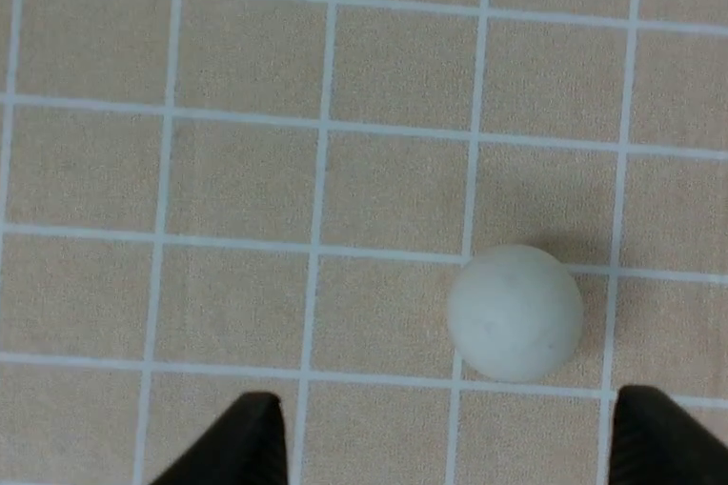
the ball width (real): 0.039 m
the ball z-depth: 0.238 m
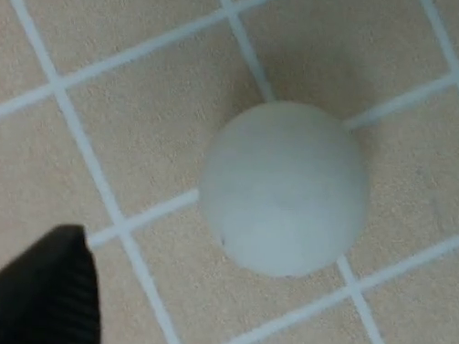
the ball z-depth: 0.176 m
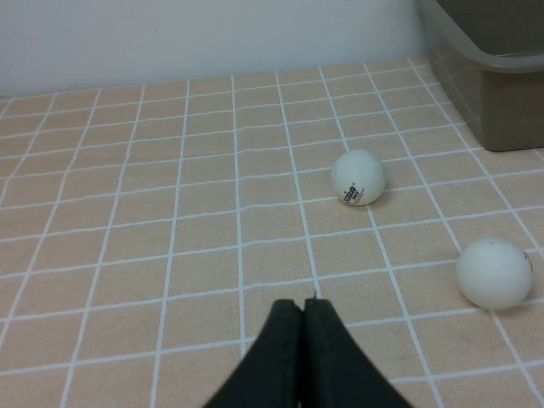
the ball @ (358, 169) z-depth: 0.354 m
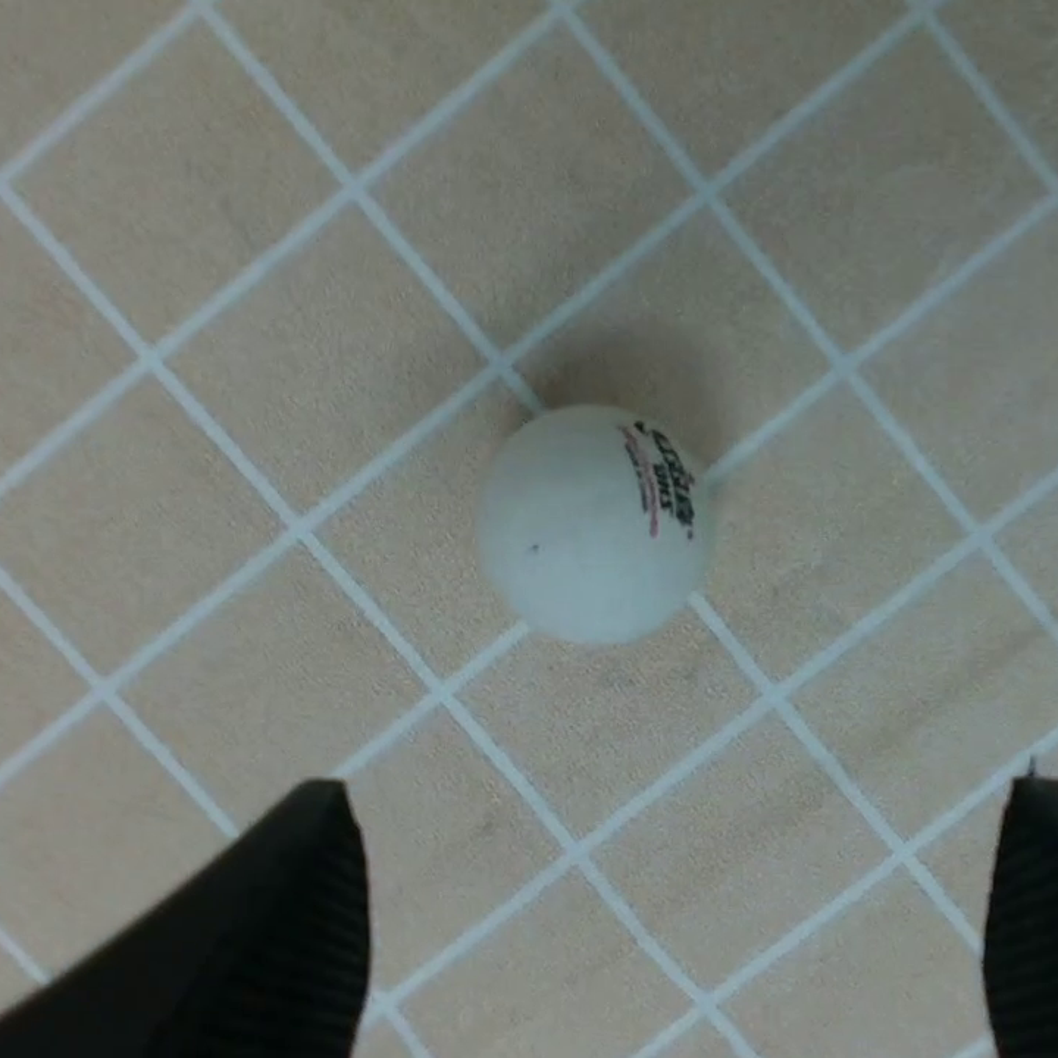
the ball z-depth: 0.204 m
